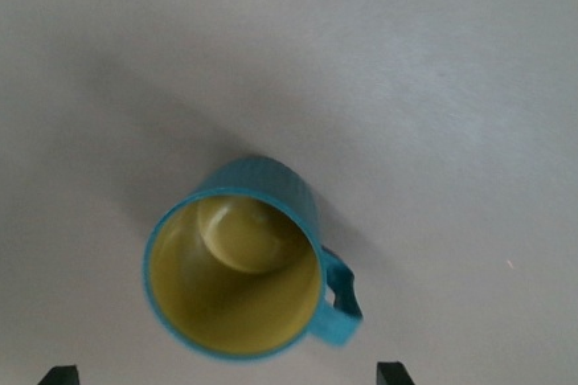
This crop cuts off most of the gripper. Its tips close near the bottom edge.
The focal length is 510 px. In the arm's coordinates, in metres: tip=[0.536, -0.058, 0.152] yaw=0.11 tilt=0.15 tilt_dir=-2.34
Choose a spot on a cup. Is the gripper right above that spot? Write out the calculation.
Cup: pixel (242, 278)
Spot straight below the gripper: (271, 232)
Offset right in the picture ≈ -0.017 m
Offset up in the picture ≈ -0.028 m
Picture right, in the arm's axes = (cos(yaw), sin(yaw)) = (cos(0.11), sin(0.11)) = (0.994, 0.110)
Picture up, in the arm's axes = (-sin(yaw), cos(yaw)) = (-0.110, 0.994)
Move = offset right × picture right + offset up × picture up = -0.017 × (0.994, 0.110) + (-0.028) × (-0.110, 0.994) = (-0.014, -0.030) m
Goal = tip + move = (0.536, -0.058) + (-0.014, -0.030) = (0.522, -0.088) m
Length of the move = √((-0.014)² + (-0.030)²) = 0.033 m
Lined up (within 0.02 m)? 0.033 ≥ 0.02, so no
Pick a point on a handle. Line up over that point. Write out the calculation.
Handle: pixel (336, 320)
Spot straight below the gripper: (271, 232)
Offset right in the picture ≈ 0.038 m
Offset up in the picture ≈ -0.024 m
Picture right, in the arm's axes = (cos(yaw), sin(yaw)) = (cos(0.11), sin(0.11)) = (0.994, 0.110)
Picture up, in the arm's axes = (-sin(yaw), cos(yaw)) = (-0.110, 0.994)
Move = offset right × picture right + offset up × picture up = 0.038 × (0.994, 0.110) + (-0.024) × (-0.110, 0.994) = (0.040, -0.020) m
Goal = tip + move = (0.536, -0.058) + (0.040, -0.020) = (0.576, -0.078) m
Length of the move = √(0.040² + (-0.020)²) = 0.045 m
Already lined up (within 0.02 m)? 0.045 ≥ 0.02, so no
